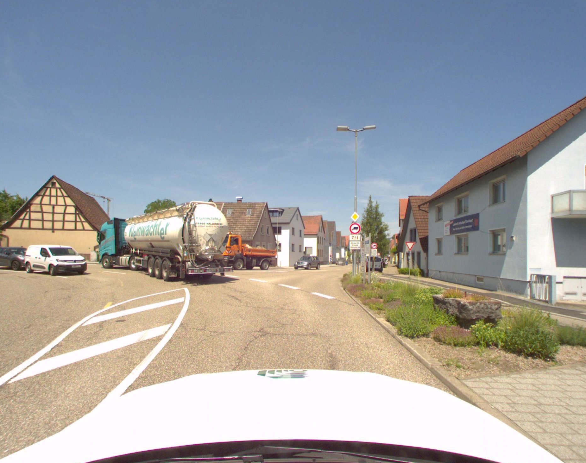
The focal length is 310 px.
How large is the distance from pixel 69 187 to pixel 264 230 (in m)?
23.3

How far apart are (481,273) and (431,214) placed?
917 cm

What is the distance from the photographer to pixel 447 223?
74.9 ft

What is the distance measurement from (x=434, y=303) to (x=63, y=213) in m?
36.6

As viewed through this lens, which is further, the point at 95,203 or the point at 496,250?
the point at 95,203

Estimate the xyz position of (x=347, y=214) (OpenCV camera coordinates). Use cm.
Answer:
(284, -83, 1659)

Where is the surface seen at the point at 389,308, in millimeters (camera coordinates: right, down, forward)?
(2034, 1636, 6587)

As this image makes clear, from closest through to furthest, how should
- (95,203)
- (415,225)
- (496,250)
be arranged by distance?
(496,250) < (415,225) < (95,203)

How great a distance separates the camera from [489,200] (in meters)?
17.6

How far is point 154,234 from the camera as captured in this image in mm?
16677

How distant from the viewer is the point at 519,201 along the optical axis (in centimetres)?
1500

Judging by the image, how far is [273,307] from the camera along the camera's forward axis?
8381mm

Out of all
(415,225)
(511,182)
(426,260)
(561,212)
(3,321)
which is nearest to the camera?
(3,321)

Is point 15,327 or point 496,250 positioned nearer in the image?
point 15,327

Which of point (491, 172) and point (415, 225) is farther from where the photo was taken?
point (415, 225)

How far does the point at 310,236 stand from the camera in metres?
67.8

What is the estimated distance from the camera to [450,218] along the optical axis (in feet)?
73.8

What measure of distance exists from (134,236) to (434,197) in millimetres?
21666

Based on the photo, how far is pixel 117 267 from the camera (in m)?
25.0

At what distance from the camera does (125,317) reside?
702 centimetres

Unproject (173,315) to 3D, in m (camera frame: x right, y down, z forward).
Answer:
(-2.94, 2.03, 7.21)

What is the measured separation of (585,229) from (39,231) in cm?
4184

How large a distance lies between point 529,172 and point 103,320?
56.9 feet
